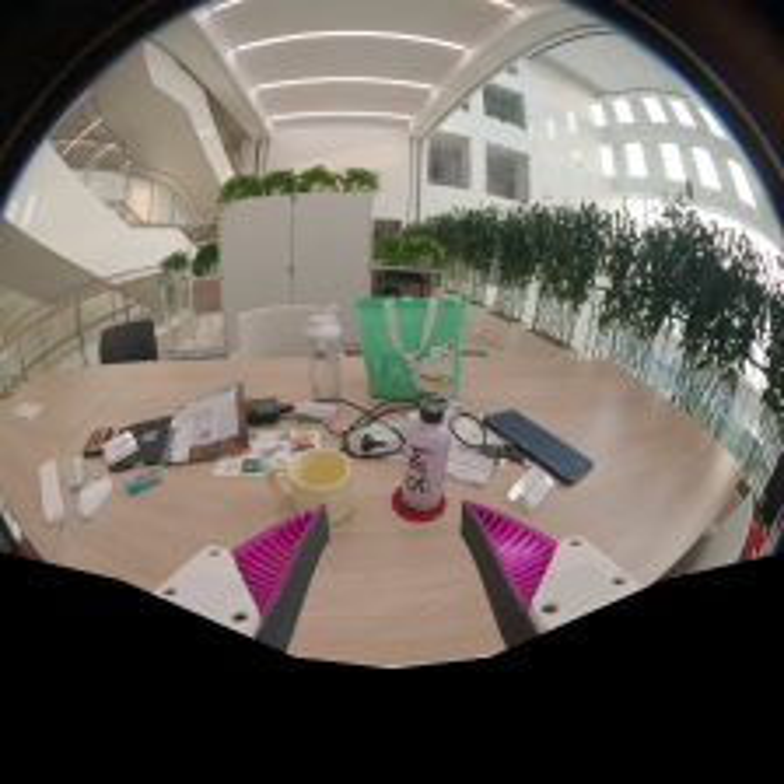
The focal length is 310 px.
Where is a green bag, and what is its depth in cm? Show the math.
Position in the image: (411, 348)
Endpoints: (362, 348), (460, 348)
Apparent size = 460 − 362 = 98 px
Actual size ≈ 24.4 cm
Distance from the camera = focal length × actual size ÷ apparent size = 310 × 24.4 ÷ 98 = 77.2 cm
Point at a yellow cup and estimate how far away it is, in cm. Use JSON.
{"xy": [313, 477], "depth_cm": 46.0}
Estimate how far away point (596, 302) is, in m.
2.45
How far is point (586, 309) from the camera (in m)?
2.63
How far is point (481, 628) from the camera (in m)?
0.27
